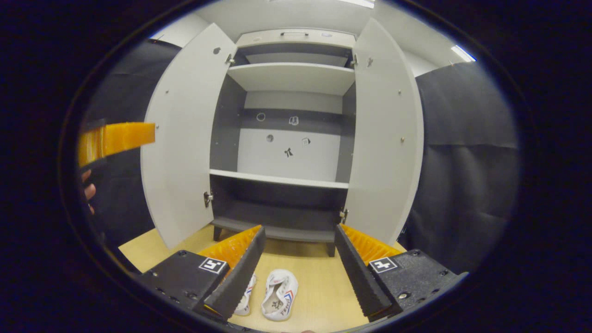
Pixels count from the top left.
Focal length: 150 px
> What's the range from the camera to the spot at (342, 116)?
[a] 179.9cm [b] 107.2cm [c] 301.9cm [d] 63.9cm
[d]
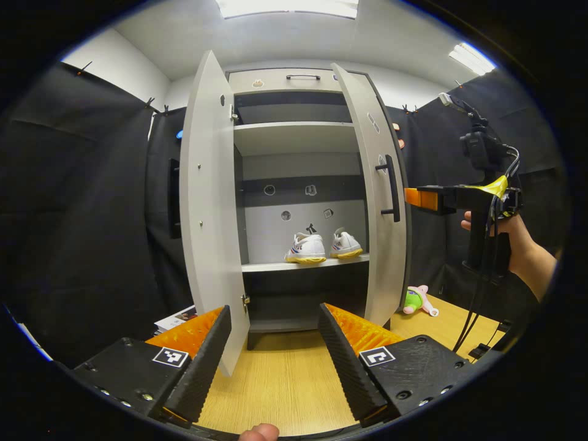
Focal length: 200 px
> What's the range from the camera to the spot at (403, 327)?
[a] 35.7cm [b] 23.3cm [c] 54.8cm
[c]
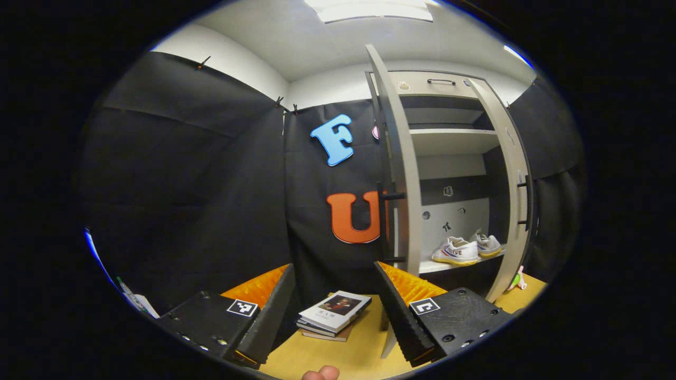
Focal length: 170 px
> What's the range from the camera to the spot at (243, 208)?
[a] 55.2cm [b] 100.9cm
[a]
